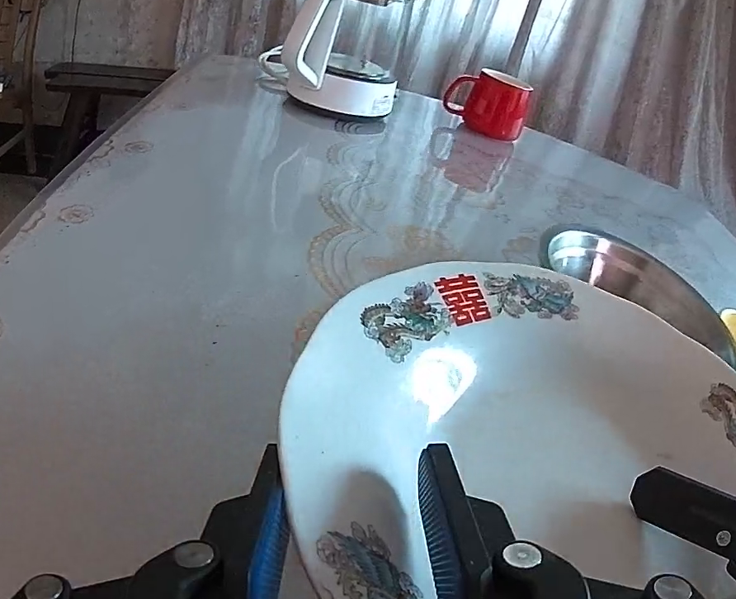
Q1. What's the additional depth of the point at (x=129, y=80) compared with the table near (x=72, y=325)? Give it in meters.
A1. 1.286

Q2. Can you see whether the point at (x=721, y=192) or the point at (x=436, y=435) is farther from the camera?
A2. point at (x=721, y=192)

Q3. Which is closest to the camera between the point at (x=217, y=240) and the point at (x=30, y=283)?
A3. point at (x=30, y=283)

Q4. i need the depth for the point at (x=318, y=249)
Give it in meters.
A4. 0.339

Q5. Quick one: depth of the point at (x=677, y=40)? Give it in meters.
A5. 1.407

